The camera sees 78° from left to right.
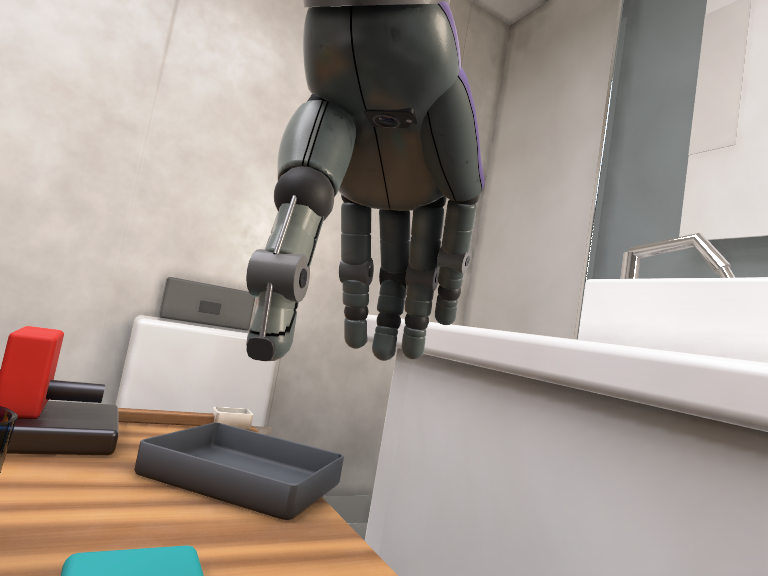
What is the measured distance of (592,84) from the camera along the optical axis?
1848 millimetres

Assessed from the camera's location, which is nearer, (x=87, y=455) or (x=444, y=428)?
(x=87, y=455)

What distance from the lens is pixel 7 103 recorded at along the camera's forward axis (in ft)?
4.57

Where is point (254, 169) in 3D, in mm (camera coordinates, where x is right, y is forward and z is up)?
(-481, 1752, 440)

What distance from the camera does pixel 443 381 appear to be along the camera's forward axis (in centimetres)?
69.8

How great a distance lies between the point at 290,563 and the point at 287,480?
152 mm

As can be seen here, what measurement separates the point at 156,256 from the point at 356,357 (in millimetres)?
850

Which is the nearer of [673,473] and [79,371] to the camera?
[673,473]

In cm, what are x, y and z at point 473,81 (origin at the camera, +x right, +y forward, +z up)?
(42.9, 226.3, 99.1)

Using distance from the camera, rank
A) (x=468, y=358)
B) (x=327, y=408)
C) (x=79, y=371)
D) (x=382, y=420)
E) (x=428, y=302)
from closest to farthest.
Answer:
(x=428, y=302) < (x=468, y=358) < (x=79, y=371) < (x=327, y=408) < (x=382, y=420)

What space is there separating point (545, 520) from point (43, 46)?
1.81 metres

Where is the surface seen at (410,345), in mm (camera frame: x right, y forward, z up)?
(15, 259, -32)

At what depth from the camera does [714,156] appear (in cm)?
131.8

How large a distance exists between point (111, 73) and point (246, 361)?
1.03 metres

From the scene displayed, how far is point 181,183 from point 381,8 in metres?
1.65

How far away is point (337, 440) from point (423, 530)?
4.289ft

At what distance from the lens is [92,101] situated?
1499mm

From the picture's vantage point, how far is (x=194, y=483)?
40.4 cm

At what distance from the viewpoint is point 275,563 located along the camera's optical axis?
31.5 centimetres

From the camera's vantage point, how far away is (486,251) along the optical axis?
7.210ft

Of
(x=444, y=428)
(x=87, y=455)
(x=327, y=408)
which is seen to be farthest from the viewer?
(x=327, y=408)

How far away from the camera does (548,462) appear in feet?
1.69

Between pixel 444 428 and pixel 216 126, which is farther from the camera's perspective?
pixel 216 126
